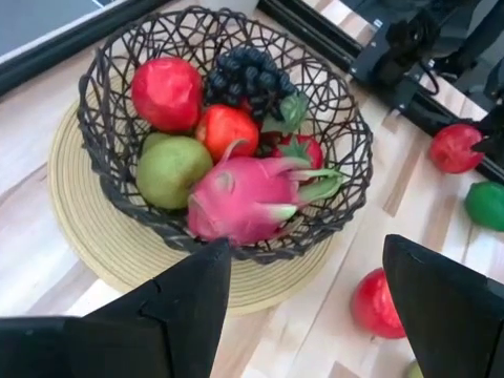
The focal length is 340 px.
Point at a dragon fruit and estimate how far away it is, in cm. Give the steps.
Position in the image: (248, 195)
Endpoints: (263, 239), (265, 159)
Span in the image = √((265 − 263)² + (239 − 159)²) = 80 px
True span ≈ 7.8 cm
Distance from the camera = focal length × true span / span in the image = 340 × 7.8 / 80 = 33.1 cm
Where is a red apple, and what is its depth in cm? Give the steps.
Position in the image: (166, 84)
Endpoints: (131, 95), (202, 95)
Span in the image = 202 − 131 = 71 px
True span ≈ 7.3 cm
Distance from the camera = focal length × true span / span in the image = 340 × 7.3 / 71 = 35.0 cm
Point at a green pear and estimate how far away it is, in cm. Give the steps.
Position in the image: (175, 163)
Endpoints: (149, 202), (192, 139)
Span in the image = √((192 − 149)² + (202 − 139)²) = 76 px
True span ≈ 7.8 cm
Distance from the camera = focal length × true span / span in the image = 340 × 7.8 / 76 = 34.9 cm
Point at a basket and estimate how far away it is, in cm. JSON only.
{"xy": [194, 33], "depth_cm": 41.3}
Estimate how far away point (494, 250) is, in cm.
55.7
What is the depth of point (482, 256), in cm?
54.2
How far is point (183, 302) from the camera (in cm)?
6.8
